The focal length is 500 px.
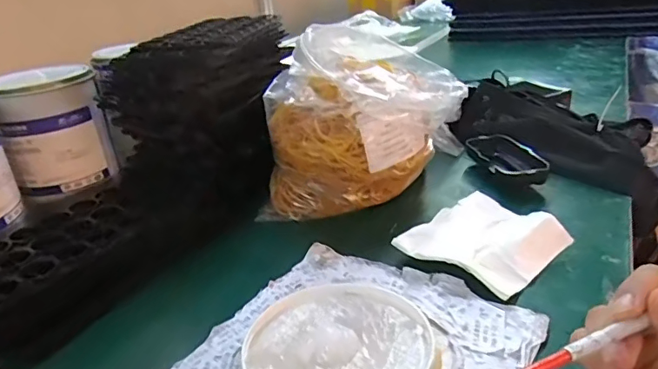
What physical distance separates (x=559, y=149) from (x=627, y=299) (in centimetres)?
37.7

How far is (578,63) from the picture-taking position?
0.96m

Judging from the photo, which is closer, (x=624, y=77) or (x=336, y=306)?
(x=336, y=306)

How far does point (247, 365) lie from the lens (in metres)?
0.31

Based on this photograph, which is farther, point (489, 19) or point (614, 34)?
point (489, 19)

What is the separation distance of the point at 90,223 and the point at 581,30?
1154 mm

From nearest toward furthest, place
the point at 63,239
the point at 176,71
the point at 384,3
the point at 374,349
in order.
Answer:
the point at 374,349, the point at 63,239, the point at 176,71, the point at 384,3

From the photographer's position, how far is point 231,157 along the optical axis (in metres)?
0.52

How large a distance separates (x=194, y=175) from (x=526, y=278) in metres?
0.31

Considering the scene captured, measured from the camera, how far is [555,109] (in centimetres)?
62.0

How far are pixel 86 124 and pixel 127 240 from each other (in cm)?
16.9

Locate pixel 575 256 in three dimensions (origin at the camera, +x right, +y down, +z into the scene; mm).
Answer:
(200, 59, 408)

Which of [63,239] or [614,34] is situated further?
[614,34]

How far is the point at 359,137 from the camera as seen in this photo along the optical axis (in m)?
0.47

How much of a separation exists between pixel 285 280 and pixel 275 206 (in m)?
0.12

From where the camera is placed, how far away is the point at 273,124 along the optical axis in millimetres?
498

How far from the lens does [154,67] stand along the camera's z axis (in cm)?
45.4

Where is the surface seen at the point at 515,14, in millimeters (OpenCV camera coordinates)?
(462, -421, 1244)

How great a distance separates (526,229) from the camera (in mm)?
420

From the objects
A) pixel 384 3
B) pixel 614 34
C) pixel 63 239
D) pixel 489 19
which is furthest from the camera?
pixel 384 3

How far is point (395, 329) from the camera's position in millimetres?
331

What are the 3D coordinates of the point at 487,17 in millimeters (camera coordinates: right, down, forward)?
(401, -424, 1277)

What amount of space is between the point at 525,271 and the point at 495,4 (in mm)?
1045
